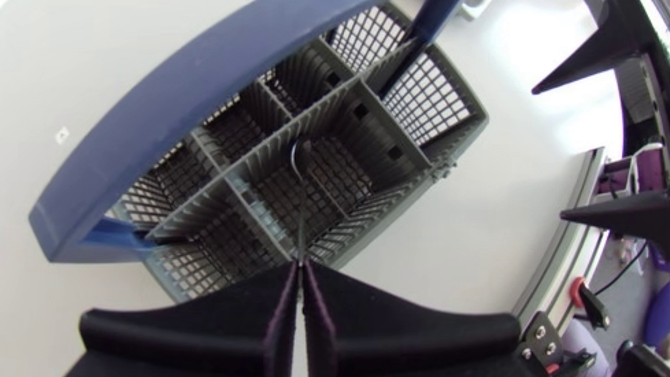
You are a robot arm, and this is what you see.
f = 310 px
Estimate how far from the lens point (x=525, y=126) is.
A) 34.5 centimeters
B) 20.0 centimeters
A
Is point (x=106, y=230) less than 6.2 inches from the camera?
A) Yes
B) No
A
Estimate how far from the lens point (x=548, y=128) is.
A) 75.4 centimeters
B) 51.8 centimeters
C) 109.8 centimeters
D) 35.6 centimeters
D
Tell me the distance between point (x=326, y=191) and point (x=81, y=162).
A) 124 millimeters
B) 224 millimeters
B
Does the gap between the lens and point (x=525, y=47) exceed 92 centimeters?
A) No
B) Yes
A
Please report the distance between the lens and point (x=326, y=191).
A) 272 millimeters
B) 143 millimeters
A
